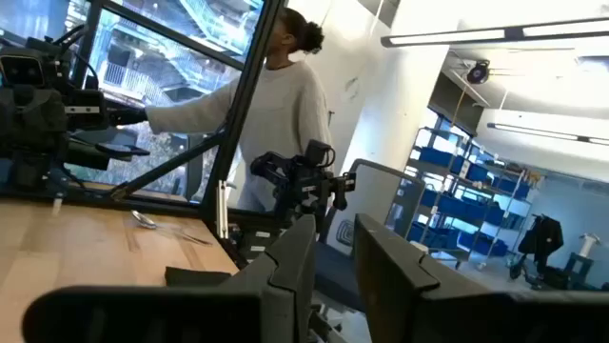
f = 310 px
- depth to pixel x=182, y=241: 64.2 centimetres
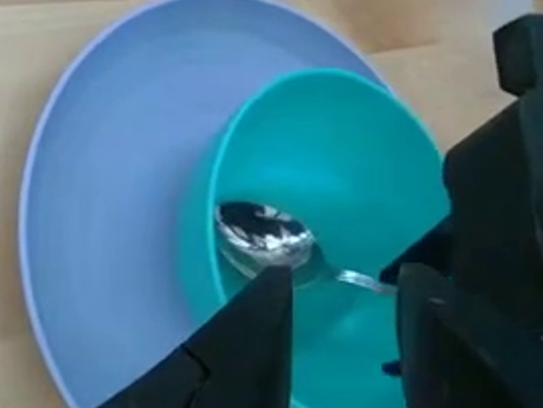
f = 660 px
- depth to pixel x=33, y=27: 29.5 centimetres
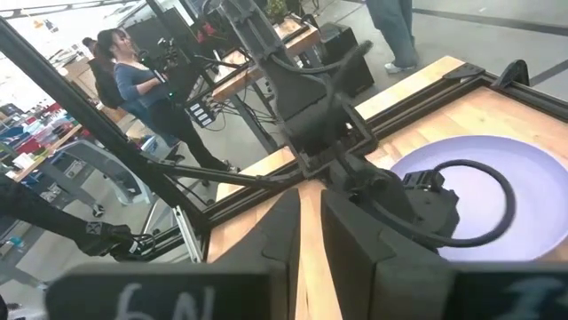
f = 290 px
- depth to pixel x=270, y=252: 6.2 centimetres
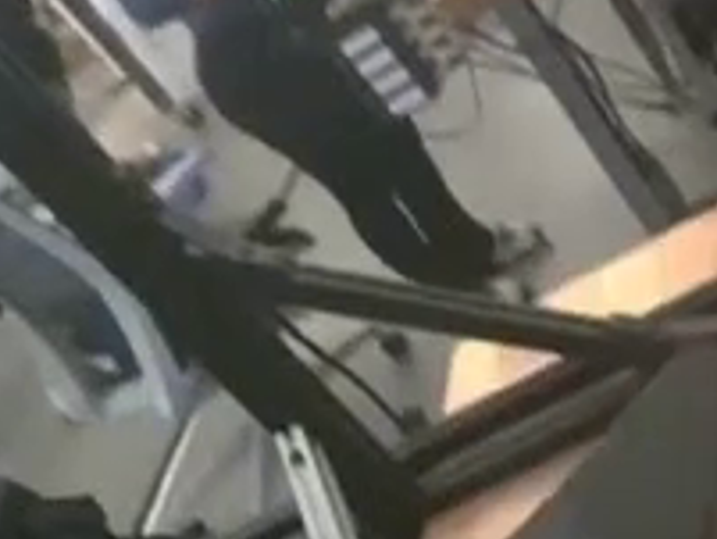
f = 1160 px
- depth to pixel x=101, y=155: 68.3 centimetres
